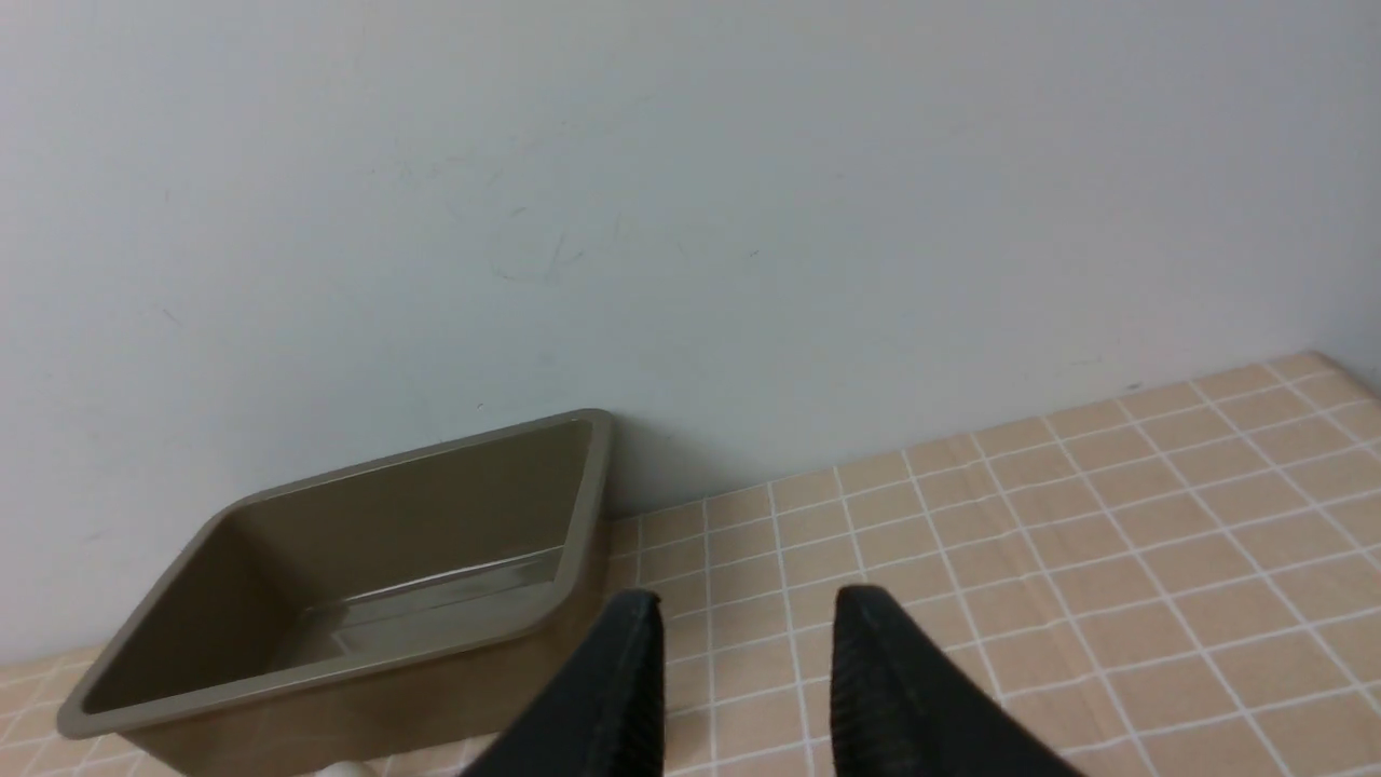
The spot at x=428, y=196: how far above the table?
25.8cm
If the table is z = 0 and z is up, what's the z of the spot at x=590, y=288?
17.3cm
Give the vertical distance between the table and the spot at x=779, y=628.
0.0cm
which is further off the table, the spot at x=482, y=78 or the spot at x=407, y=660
the spot at x=482, y=78
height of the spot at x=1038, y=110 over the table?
20.4cm
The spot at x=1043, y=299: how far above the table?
8.2cm
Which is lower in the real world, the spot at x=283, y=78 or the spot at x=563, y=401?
the spot at x=563, y=401
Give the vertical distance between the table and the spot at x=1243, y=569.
0.0cm
